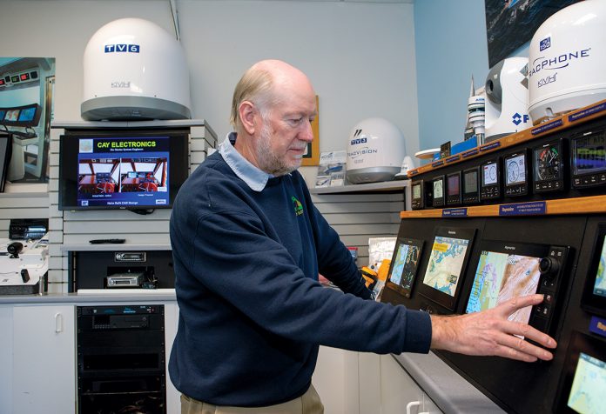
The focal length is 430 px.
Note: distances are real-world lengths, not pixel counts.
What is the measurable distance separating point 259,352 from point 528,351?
624 mm

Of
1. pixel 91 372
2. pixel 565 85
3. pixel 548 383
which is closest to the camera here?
pixel 548 383

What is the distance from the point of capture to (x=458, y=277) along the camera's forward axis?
1.17m

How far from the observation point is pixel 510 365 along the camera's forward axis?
89cm

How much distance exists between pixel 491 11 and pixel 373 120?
3.03 feet

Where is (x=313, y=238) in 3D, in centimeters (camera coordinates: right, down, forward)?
(3, 10, 140)

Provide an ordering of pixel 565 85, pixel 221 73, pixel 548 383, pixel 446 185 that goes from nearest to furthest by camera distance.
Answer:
1. pixel 548 383
2. pixel 565 85
3. pixel 446 185
4. pixel 221 73

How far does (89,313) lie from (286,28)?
2.51m

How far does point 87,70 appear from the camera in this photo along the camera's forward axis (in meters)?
2.63

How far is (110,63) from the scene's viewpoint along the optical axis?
256 centimetres

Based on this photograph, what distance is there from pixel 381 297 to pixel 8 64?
133 inches

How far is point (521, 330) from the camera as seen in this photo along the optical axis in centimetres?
76

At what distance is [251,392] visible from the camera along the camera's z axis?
3.61ft

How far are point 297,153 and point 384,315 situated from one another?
58 centimetres

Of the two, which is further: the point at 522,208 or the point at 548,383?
the point at 522,208

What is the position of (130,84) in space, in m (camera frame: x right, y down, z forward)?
(-1.03, -0.73, 2.55)

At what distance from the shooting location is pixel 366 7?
11.3 feet

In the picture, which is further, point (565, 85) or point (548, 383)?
point (565, 85)

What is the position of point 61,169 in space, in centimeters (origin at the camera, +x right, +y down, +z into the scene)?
(-155, -24, 274)

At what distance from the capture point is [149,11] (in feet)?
10.9

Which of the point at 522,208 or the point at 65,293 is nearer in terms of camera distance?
the point at 522,208

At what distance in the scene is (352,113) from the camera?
340 centimetres

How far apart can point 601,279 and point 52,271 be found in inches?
118
